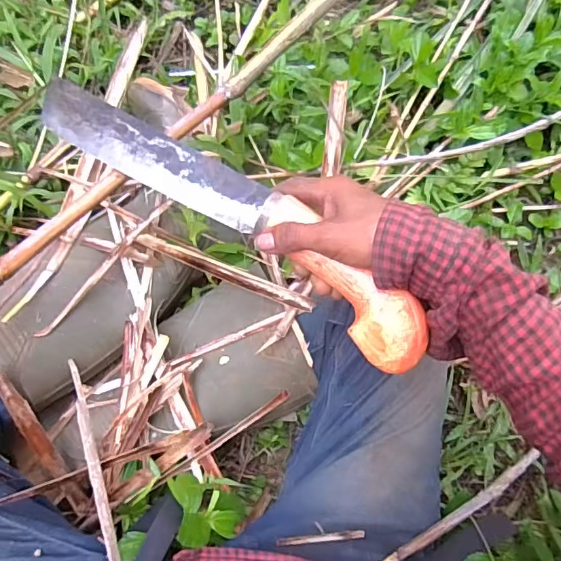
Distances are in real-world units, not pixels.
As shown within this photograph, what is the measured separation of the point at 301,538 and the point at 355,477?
0.069 metres

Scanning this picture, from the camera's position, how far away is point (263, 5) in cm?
68.0

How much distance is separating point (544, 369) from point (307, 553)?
25.8 centimetres

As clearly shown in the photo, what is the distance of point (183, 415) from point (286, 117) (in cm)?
37.0

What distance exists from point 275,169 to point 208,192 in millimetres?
188

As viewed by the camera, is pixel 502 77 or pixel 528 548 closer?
pixel 528 548

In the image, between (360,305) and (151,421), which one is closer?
(360,305)

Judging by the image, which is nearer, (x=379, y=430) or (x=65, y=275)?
(x=379, y=430)

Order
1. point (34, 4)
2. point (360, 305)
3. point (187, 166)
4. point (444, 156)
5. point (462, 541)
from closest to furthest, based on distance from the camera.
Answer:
point (360, 305) → point (187, 166) → point (462, 541) → point (444, 156) → point (34, 4)

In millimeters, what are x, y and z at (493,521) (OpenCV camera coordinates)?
(209, 236, 481)

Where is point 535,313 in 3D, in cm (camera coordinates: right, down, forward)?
(15.5, 2.0, 30.0)

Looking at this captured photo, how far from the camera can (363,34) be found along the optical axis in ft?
2.181

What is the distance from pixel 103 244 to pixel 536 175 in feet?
1.690

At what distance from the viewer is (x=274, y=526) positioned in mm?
430

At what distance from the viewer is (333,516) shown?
42.3cm

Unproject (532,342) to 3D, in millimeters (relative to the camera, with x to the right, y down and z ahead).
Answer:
(152, 38, 297)

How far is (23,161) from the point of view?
23.76 inches

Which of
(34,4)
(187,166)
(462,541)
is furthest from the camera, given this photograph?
(34,4)

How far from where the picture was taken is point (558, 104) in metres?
0.620

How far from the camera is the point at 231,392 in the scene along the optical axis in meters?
0.501

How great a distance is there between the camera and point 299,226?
1.123 ft

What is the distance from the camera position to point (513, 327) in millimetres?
301

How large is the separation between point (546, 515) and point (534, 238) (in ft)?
1.038
